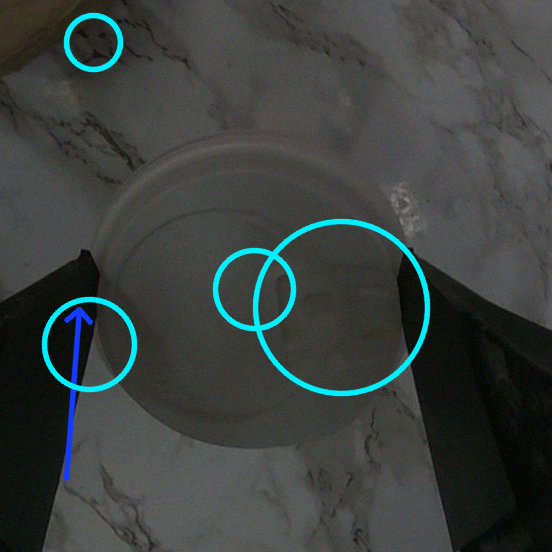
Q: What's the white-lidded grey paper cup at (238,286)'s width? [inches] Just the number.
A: 3.0
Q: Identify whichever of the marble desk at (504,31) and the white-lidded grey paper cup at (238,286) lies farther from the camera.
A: marble desk
